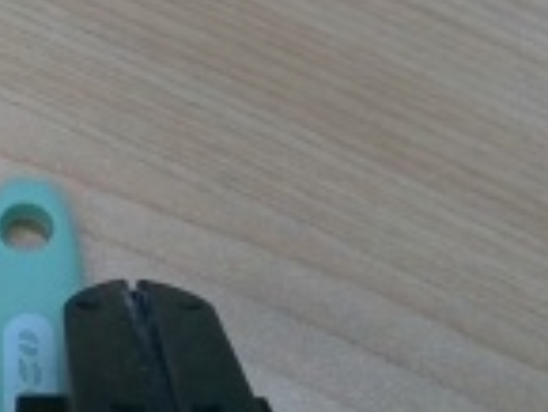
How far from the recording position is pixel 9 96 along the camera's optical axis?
13.0 centimetres

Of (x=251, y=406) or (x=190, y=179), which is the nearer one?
(x=251, y=406)

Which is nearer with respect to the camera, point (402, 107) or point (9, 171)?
point (9, 171)

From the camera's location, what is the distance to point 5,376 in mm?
86

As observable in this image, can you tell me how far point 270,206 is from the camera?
0.432 ft

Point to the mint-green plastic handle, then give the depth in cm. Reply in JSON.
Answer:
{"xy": [9, 330], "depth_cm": 8.9}

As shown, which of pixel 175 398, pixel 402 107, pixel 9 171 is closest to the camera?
pixel 175 398

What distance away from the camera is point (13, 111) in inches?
5.07

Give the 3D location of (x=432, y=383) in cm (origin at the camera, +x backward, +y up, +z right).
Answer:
(-12.5, -2.6, 2.2)

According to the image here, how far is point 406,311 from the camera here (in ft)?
0.424

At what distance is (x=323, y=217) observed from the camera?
133mm

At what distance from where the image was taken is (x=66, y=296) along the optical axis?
9.3 centimetres

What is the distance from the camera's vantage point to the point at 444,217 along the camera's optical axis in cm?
13.8

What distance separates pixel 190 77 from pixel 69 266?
0.170 ft

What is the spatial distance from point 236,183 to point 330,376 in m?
0.033

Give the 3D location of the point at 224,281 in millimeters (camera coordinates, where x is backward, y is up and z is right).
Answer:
(-125, -11, -7)

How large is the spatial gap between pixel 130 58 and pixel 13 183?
3.1 cm

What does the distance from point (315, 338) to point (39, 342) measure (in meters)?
0.047
